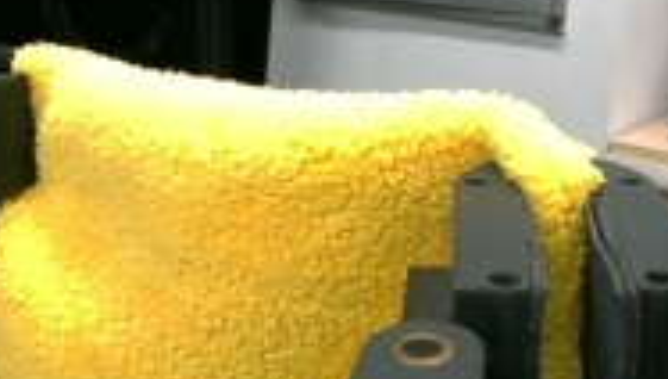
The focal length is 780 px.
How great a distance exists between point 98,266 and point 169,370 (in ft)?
0.09

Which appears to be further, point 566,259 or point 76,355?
point 76,355

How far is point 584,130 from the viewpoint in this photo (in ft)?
4.30

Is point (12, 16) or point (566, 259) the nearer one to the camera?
point (566, 259)

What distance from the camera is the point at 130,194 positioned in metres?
0.15

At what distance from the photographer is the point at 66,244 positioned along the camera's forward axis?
6.77 inches

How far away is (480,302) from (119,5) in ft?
5.14

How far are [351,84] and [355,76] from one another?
0.065 ft

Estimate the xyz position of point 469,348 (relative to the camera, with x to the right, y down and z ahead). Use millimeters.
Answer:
(12, 14, 68)

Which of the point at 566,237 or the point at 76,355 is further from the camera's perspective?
the point at 76,355

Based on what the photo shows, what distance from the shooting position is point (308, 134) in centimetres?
13.2

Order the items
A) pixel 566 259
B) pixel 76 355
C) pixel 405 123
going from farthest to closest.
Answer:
pixel 76 355 > pixel 405 123 > pixel 566 259

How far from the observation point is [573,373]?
97 mm

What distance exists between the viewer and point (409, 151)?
12.2 cm

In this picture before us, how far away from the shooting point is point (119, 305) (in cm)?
16.2

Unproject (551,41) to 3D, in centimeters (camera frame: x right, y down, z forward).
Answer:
(38.3, -26.2, 132.1)

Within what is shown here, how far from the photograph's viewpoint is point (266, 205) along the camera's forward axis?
0.14 m

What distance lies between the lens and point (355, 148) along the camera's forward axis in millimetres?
126

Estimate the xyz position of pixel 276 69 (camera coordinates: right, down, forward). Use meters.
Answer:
(-0.121, -0.272, 1.809)

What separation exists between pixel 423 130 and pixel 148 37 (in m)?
1.54

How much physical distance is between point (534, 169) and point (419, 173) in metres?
0.03

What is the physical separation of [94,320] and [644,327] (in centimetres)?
12.3

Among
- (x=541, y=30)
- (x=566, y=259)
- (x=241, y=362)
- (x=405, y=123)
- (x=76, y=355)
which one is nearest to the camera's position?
(x=566, y=259)
